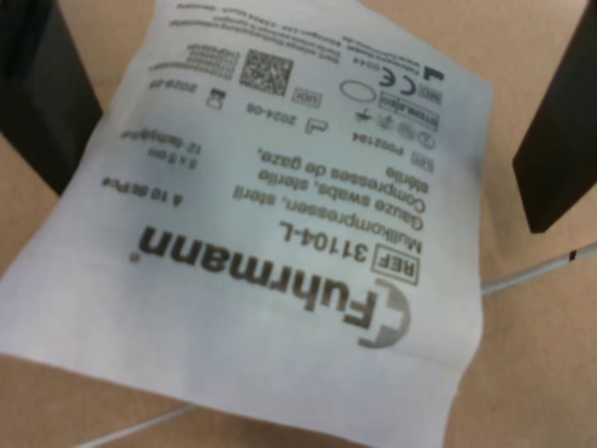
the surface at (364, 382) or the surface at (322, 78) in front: surface at (364, 382)
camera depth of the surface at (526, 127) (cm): 15.3
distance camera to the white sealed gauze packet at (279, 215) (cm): 8.5
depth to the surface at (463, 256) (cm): 9.0
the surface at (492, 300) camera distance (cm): 12.3
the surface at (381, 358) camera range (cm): 7.8
